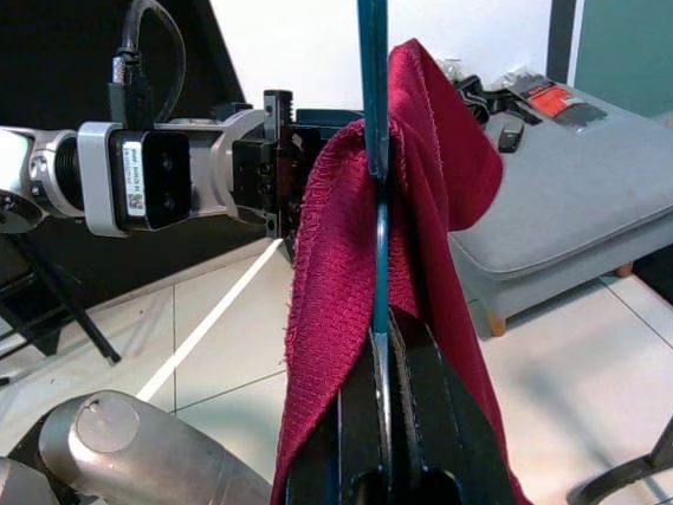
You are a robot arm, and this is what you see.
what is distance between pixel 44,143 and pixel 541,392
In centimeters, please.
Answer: around 97.9 centimeters
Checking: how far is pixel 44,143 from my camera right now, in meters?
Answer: around 0.283 meters
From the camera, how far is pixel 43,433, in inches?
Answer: around 16.3 inches
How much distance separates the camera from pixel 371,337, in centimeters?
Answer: around 8.4 centimeters
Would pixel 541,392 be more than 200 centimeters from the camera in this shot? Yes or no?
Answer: no
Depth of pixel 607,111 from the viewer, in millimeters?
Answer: around 1024 millimeters
